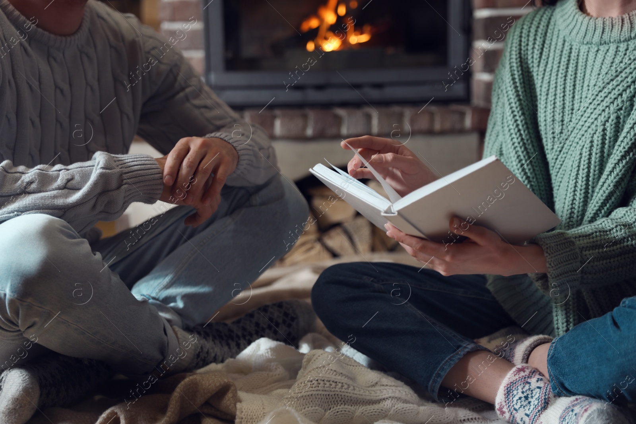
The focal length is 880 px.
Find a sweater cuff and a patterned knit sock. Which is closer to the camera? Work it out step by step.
Sweater cuff: at (558, 263), depth ≈ 94.7 cm
Patterned knit sock: at (245, 333), depth ≈ 116.5 cm
Depths: 94.7 < 116.5
Closer: sweater cuff
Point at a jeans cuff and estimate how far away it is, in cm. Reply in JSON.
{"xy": [446, 370], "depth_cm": 98.2}
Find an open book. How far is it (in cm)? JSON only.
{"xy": [448, 201], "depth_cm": 86.5}
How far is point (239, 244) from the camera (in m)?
1.139
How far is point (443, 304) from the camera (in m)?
1.084
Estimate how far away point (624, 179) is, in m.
0.991
